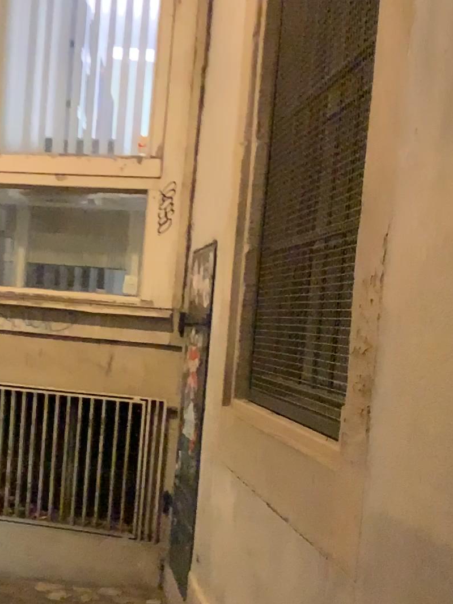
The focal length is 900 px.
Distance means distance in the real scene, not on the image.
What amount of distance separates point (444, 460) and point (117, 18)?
3484 mm

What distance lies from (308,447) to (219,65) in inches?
68.6

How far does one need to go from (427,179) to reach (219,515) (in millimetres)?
1514

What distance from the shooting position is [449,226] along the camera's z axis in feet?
3.94

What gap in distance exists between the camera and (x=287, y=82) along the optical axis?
2.45 metres

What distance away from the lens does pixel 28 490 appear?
3808mm

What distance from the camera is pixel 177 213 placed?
3.58 m

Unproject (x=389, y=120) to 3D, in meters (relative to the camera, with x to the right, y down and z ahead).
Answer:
(0.25, -0.28, 1.42)

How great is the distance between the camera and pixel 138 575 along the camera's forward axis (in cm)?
364

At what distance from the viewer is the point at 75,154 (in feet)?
13.8

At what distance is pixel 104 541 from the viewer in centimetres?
374

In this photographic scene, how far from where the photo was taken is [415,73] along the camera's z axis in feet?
4.48

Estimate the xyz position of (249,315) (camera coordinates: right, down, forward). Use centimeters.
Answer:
(6, 4, 253)

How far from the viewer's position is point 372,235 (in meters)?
1.44

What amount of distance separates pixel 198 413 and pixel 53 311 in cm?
96

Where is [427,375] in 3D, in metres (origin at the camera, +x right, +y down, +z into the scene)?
(0.27, 0.10, 1.24)
